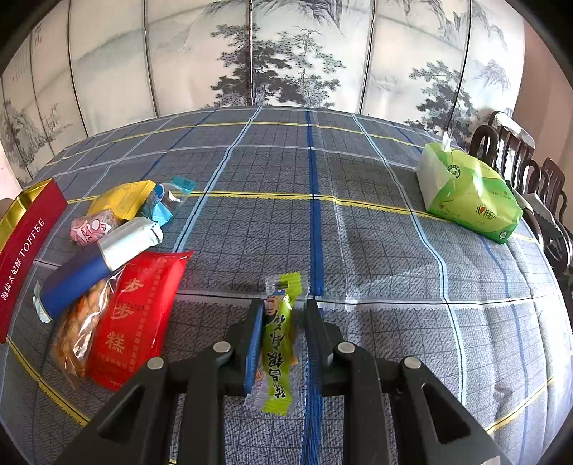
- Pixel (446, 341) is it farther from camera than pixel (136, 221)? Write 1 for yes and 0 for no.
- 0
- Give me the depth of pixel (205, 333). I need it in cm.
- 11.6 centimetres
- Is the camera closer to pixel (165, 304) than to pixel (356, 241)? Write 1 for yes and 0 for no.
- 1
